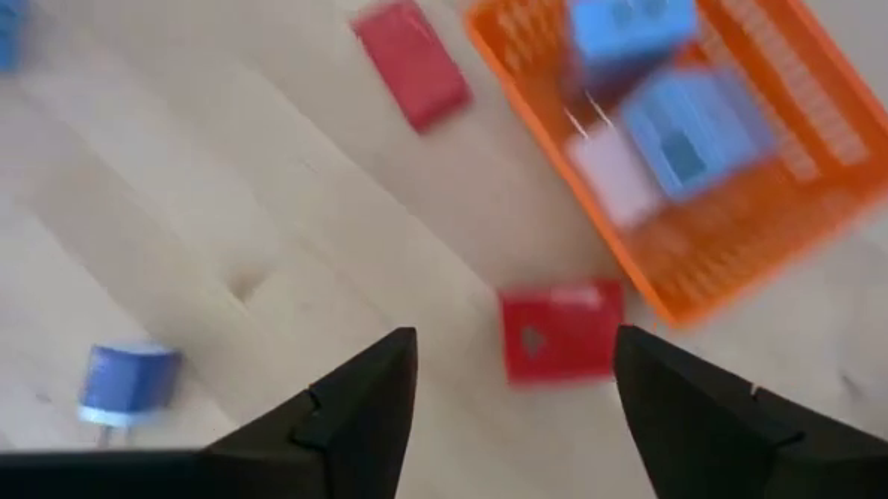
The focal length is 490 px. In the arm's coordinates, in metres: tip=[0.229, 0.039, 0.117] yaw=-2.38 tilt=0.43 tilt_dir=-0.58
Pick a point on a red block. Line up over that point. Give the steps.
Red block: at (560, 332)
Spot straight below the gripper: (524, 322)
Gap right in the picture: about 0.015 m
Gap up in the picture: about -0.005 m
Picture right, in the arm's axes = (cos(yaw), sin(yaw)) = (cos(-2.38), sin(-2.38)) = (-0.724, -0.690)
Picture up, in the arm's axes = (-sin(yaw), cos(yaw)) = (0.690, -0.724)
Move = gap right * picture right + gap up * picture up = 0.015 * (-0.724, -0.690) + (-0.005) * (0.690, -0.724) = (-0.014, -0.007) m
Goal = tip + move = (0.229, 0.039) + (-0.014, -0.007) = (0.215, 0.032) m
Length of the move = sqrt((-0.014)^2 + (-0.007)^2) = 0.016 m
Lined up before the move (within 0.02 m)? 0.016 < 0.02, so yes
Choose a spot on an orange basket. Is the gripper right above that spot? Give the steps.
Orange basket: at (702, 142)
Spot straight below the gripper: (524, 322)
Gap right in the picture: about 0.070 m
Gap up in the picture: about 0.072 m
Picture right, in the arm's axes = (cos(yaw), sin(yaw)) = (cos(-2.38), sin(-2.38)) = (-0.724, -0.690)
Picture up, in the arm's axes = (-sin(yaw), cos(yaw)) = (0.690, -0.724)
Move = gap right * picture right + gap up * picture up = 0.070 * (-0.724, -0.690) + 0.072 * (0.690, -0.724) = (-0.001, -0.100) m
Goal = tip + move = (0.229, 0.039) + (-0.001, -0.100) = (0.228, -0.061) m
Length of the move = sqrt((-0.001)^2 + (-0.100)^2) = 0.100 m
Lined up (within 0.02 m)? 0.100 >= 0.02, so no
